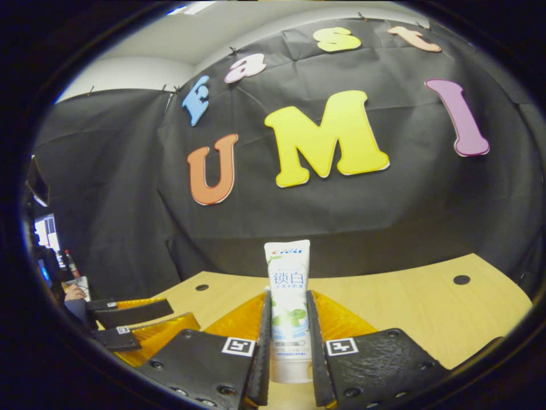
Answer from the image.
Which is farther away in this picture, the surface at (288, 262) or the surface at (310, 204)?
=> surface at (310, 204)
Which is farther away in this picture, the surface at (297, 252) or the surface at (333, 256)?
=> surface at (333, 256)
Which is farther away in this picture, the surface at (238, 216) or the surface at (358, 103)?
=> surface at (238, 216)
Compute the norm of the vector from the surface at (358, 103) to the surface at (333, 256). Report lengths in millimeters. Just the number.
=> 542
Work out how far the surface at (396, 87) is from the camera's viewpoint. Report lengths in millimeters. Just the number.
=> 348
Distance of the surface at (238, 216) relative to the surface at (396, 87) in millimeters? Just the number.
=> 747
